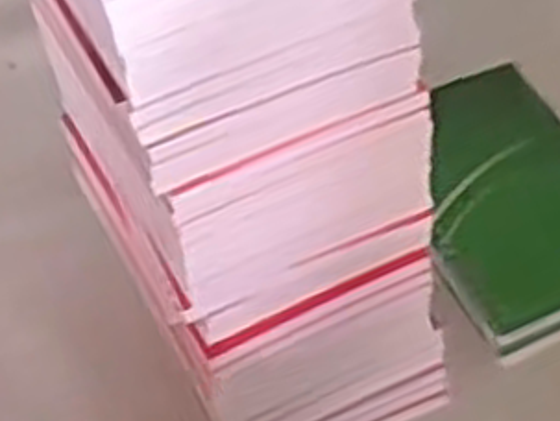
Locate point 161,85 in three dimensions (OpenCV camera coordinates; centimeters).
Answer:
(-2.9, -3.1, 34.1)

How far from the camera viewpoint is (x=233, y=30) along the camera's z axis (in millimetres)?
342

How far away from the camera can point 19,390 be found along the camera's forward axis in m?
0.494

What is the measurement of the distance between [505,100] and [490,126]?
0.049 ft

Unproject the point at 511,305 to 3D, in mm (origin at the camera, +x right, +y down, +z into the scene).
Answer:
(85, 35, 494)

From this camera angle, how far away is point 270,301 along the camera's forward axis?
418 mm

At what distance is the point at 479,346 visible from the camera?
19.17 inches

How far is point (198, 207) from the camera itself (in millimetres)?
373

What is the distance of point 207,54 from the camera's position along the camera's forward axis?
343 millimetres

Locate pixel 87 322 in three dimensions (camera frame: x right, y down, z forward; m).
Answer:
(-0.071, 0.042, 0.506)

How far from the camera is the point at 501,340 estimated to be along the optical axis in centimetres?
48.7

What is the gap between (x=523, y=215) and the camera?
1.720ft

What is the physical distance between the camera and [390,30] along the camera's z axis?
1.187ft
